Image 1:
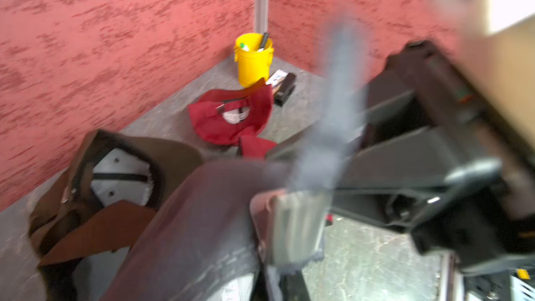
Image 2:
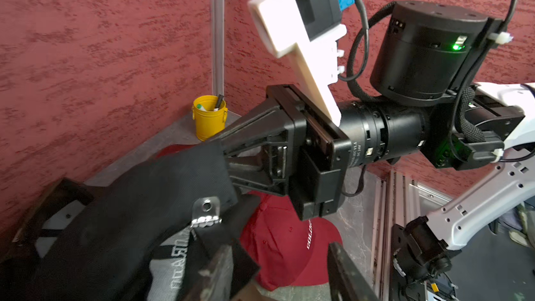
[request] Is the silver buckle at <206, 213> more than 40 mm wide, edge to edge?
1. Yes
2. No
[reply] 2
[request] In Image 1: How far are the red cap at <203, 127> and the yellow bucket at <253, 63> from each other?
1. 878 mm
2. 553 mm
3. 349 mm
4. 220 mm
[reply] 4
